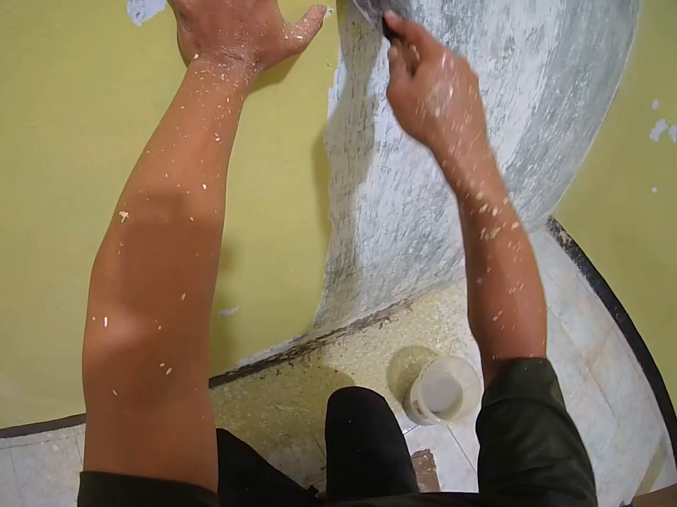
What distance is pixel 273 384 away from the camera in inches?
36.00

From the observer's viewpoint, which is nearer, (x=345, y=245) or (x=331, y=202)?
(x=331, y=202)

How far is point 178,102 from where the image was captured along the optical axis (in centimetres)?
18.6

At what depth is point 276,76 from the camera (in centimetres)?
28.2

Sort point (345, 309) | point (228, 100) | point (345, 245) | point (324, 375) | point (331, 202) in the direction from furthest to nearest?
point (324, 375) > point (345, 309) > point (345, 245) > point (331, 202) > point (228, 100)

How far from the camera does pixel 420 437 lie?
865 mm

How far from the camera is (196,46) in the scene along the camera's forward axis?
20.0cm

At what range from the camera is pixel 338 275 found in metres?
0.69

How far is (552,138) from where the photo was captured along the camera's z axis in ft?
2.55

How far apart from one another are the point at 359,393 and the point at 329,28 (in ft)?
2.36

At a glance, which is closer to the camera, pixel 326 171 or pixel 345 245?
pixel 326 171

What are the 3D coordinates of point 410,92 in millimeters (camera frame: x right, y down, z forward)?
(59, -123, 217)

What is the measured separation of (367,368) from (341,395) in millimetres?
302

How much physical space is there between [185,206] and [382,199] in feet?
1.41

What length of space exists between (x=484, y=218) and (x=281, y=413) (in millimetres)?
867

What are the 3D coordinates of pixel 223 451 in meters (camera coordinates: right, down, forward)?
(-0.331, 0.620, 0.780)

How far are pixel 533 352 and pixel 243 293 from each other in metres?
0.49

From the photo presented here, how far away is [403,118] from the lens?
23.1cm

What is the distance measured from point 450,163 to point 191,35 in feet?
0.77

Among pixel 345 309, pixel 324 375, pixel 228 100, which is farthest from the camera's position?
pixel 324 375

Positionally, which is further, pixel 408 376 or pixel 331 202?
pixel 408 376

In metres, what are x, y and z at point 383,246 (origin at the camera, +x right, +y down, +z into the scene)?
(0.099, -0.015, 0.691)

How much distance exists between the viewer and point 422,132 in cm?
22.6
